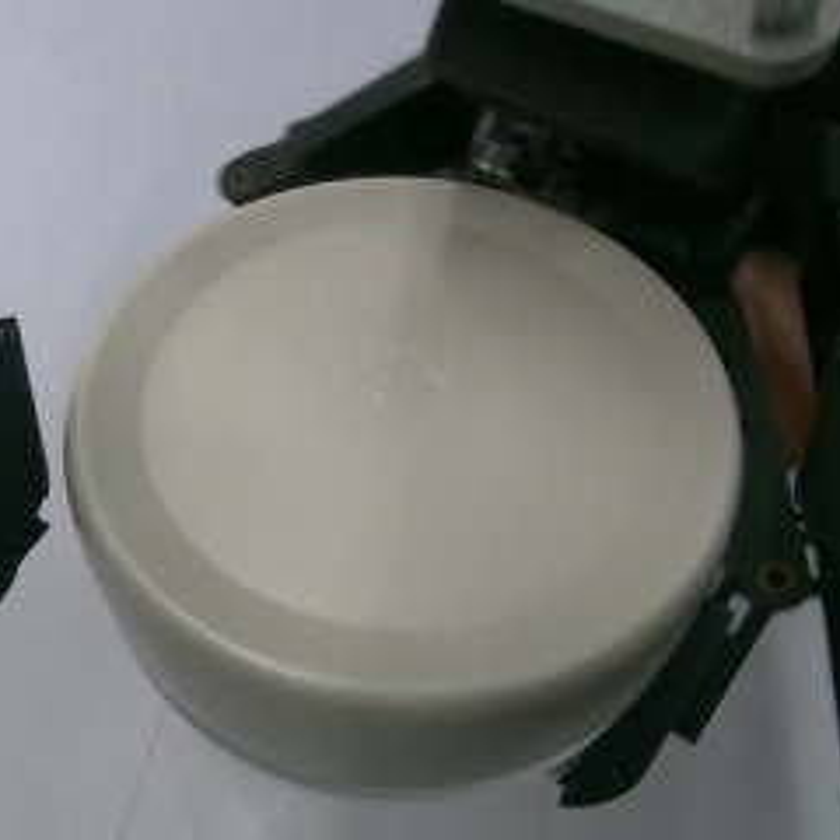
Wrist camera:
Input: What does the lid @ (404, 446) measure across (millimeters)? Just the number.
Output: 69
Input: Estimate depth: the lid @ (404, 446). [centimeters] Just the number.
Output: 7.9
